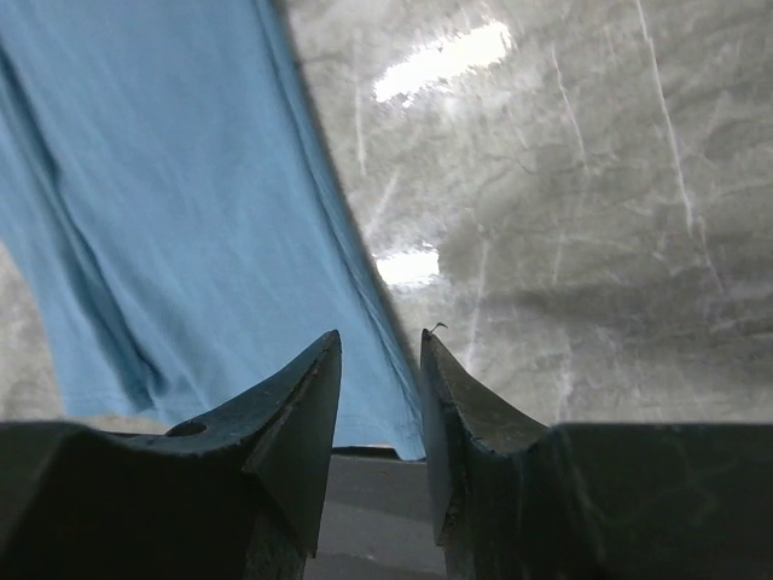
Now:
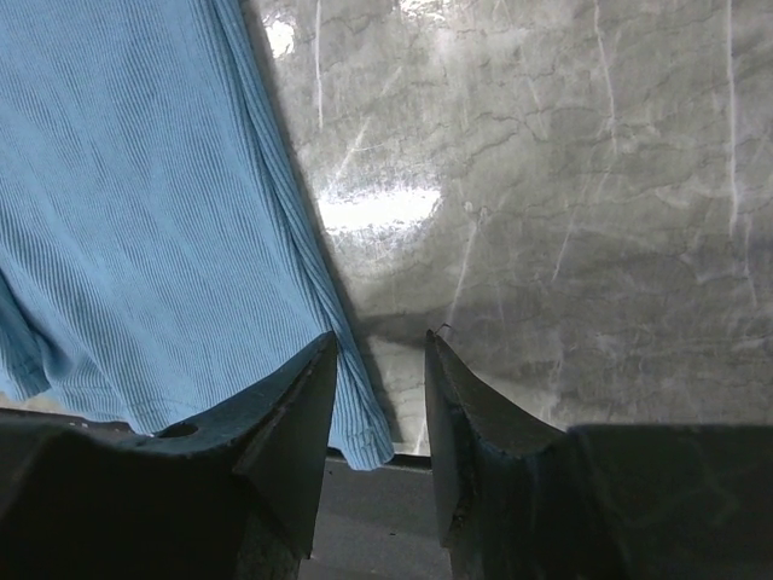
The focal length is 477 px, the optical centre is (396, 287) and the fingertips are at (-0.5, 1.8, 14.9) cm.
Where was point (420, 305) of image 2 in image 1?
[449, 312]
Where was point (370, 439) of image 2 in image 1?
[415, 429]
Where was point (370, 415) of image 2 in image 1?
[414, 408]
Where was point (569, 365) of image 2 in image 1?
[576, 356]
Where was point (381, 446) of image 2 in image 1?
[422, 436]
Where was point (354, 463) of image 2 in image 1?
[403, 453]
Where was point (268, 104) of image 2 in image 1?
[324, 161]
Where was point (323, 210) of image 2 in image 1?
[369, 240]
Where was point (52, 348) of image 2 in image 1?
[155, 372]
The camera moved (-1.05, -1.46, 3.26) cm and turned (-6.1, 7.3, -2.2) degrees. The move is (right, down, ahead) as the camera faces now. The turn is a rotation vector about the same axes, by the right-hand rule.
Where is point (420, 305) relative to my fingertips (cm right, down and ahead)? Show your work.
Same point in image 1: (449, 312)
Lens distortion: small
With the camera's turn undone = (449, 312) rotated by (6.1, -7.3, 2.2) degrees = (388, 262)
Shift in y = 262 - 305 = -43 px
Pixels from centre = 262 - 287 = -25 px
Depth = (focal length * move down - pixels from centre * move ahead) / shift = (477 * (-1.46) - (-25) * 3.26) / (-43) = (-696.42 - (-81.5)) / (-43) = -614.92 / (-43) = 14.3 cm
Right of the camera = (x - centre x) * depth / focal length = (420 - 396) * 14.3 / 477 = 0.7 cm
Down from the camera = (y - centre y) * depth / focal length = (305 - 287) * 14.3 / 477 = 0.5 cm
Offset = (right, down, depth) - fingertips = (0.7, 0.5, 14.3) - (-0.5, 1.8, 14.9) = (1.2, -1.3, -0.6) cm
Would closing now pinch that exact spot? maybe
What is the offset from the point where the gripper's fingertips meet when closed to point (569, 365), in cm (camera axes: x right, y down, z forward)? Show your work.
Same point in image 1: (576, 356)
Lens distortion: small
With the camera's turn undone = (576, 356) rotated by (6.1, -7.3, 2.2) degrees = (506, 308)
Shift in x = 506 - 569 = -63 px
Pixels from centre = 506 - 396 = 110 px
Depth = (focal length * move right - pixels from centre * move ahead) / shift = (477 * (-1.05) - 110 * 3.26) / (-63) = (-500.85 - 358.6) / (-63) = -859.45 / (-63) = 13.6 cm
Right of the camera = (x - centre x) * depth / focal length = (569 - 396) * 13.6 / 477 = 4.9 cm
Down from the camera = (y - centre y) * depth / focal length = (365 - 287) * 13.6 / 477 = 2.2 cm
Offset = (right, down, depth) - fingertips = (4.9, 2.2, 13.6) - (-0.5, 1.8, 14.9) = (5.4, 0.4, -1.3) cm
Would closing now pinch that exact spot? no
